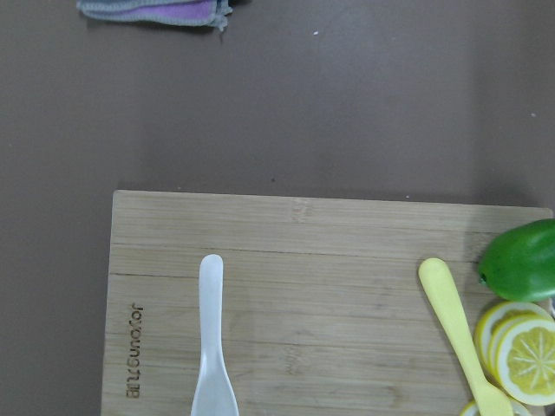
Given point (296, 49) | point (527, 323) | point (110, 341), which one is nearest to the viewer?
point (527, 323)

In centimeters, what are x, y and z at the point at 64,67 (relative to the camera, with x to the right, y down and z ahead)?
(-17.4, -11.4, 32.6)

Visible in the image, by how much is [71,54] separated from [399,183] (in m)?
0.28

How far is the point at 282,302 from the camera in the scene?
0.30 m

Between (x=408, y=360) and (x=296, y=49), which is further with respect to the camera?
(x=296, y=49)

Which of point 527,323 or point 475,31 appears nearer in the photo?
point 527,323

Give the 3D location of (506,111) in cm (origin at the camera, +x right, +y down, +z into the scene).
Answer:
(17.8, -7.5, 31.2)

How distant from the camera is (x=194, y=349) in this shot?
0.30 m

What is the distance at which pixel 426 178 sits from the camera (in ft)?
1.02

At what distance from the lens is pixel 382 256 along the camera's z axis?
0.30 metres

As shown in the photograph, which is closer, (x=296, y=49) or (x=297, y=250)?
(x=297, y=250)

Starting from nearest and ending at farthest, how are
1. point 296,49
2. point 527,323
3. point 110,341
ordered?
point 527,323
point 110,341
point 296,49

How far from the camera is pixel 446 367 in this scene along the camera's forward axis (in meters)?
0.29

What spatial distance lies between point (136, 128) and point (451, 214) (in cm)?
25.2

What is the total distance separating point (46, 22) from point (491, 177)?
0.38 metres

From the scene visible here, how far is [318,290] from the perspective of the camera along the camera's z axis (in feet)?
0.97

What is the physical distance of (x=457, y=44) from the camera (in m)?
0.32

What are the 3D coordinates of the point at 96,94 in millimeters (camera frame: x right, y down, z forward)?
(-147, -91, 324)

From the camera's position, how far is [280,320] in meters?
0.30

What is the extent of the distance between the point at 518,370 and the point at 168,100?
325 mm

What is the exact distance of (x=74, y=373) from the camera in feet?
1.04

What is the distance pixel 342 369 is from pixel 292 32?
26.3cm

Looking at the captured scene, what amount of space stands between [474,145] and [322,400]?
0.743ft
